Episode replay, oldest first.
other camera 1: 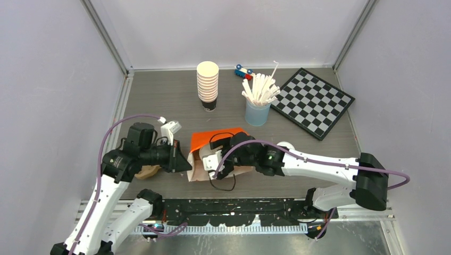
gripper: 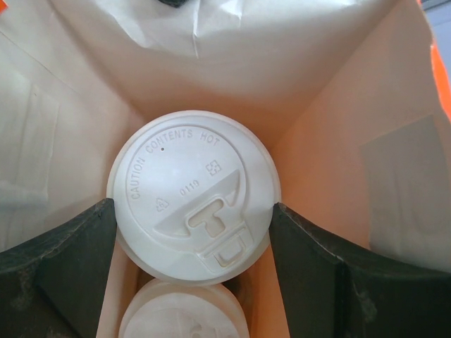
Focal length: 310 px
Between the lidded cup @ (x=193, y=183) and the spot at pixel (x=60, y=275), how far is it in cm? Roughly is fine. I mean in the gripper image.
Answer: 7
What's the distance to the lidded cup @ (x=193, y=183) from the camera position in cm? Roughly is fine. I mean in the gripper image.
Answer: 14
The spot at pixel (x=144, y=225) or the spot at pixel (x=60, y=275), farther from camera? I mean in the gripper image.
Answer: spot at pixel (x=144, y=225)
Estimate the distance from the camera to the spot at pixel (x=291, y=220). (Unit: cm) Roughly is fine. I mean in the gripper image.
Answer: 12
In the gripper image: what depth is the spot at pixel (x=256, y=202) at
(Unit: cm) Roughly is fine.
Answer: 14
